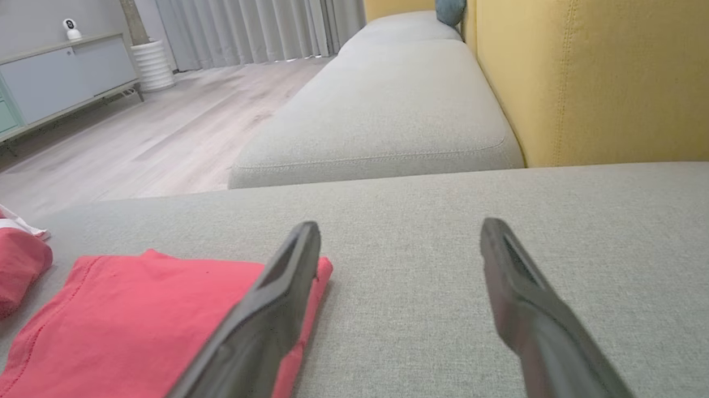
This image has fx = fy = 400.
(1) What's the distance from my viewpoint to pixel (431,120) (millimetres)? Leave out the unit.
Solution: 757
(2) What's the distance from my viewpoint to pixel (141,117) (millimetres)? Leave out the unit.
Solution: 2700
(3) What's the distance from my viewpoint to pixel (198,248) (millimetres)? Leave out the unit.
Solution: 449
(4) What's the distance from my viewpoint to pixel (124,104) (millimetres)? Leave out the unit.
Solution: 3156
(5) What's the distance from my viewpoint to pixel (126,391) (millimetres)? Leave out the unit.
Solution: 274
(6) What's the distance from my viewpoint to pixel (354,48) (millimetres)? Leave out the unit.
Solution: 1700
